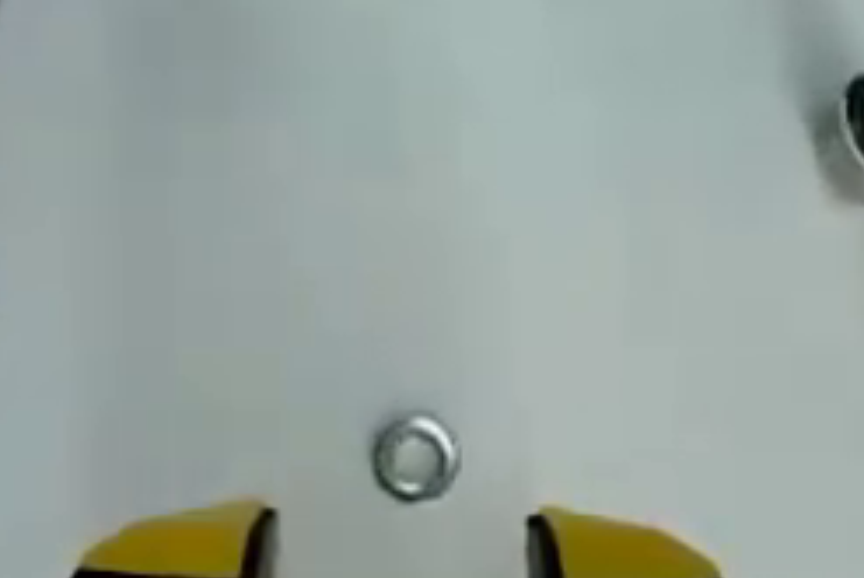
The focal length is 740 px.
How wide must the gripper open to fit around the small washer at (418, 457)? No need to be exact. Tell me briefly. Close to 2 cm.
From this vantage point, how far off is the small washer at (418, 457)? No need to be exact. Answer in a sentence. The small washer at (418, 457) sits about 16 cm away.
